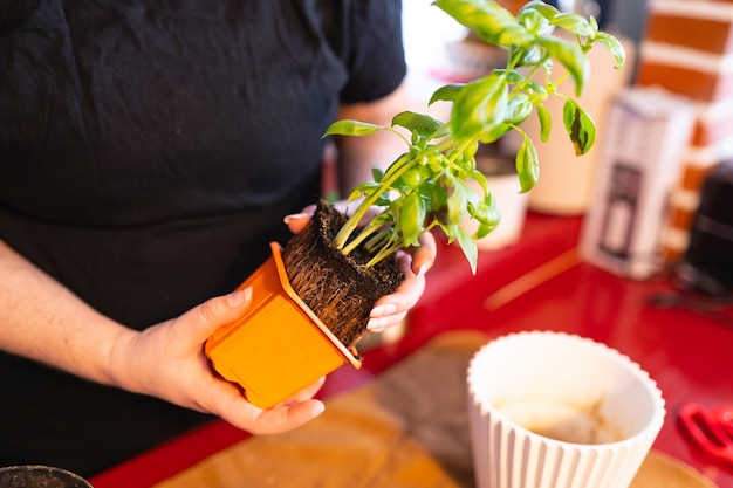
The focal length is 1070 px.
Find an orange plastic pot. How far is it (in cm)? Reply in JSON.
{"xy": [275, 341], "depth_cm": 86.2}
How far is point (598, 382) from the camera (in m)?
0.986
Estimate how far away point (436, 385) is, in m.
1.134
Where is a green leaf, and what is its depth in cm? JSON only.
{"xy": [479, 108], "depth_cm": 72.2}
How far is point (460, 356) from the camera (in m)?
1.187
